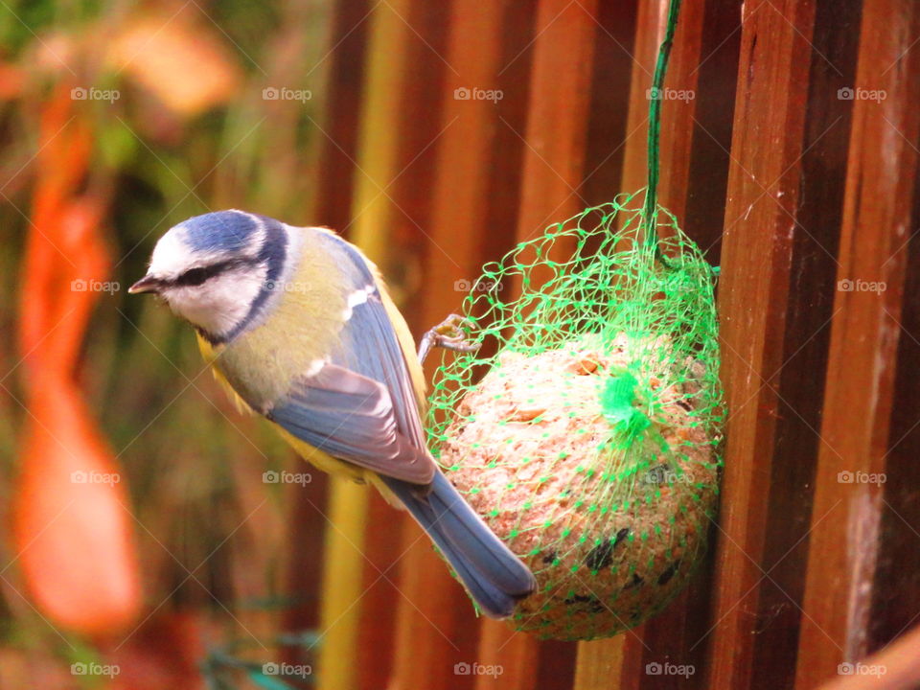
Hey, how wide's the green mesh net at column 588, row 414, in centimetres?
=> 6.4 centimetres
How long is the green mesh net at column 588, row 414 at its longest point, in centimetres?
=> 9.6 centimetres
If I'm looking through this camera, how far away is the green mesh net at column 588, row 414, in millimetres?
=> 322 millimetres
